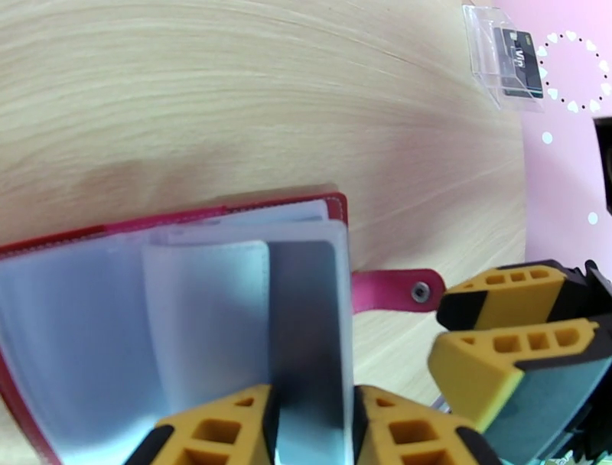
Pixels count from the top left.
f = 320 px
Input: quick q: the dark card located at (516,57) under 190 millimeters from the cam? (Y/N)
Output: N
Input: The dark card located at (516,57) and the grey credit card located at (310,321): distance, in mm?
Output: 379 millimeters
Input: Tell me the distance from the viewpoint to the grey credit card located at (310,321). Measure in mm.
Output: 87 millimeters
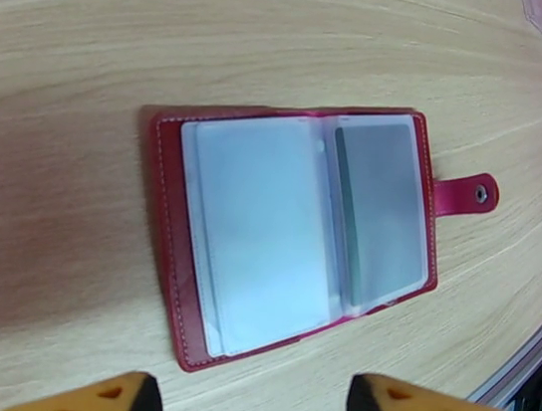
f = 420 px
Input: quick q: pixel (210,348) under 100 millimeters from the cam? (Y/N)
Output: N
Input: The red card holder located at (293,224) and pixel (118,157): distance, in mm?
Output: 78 millimeters
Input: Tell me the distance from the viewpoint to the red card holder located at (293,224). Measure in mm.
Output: 180 millimeters
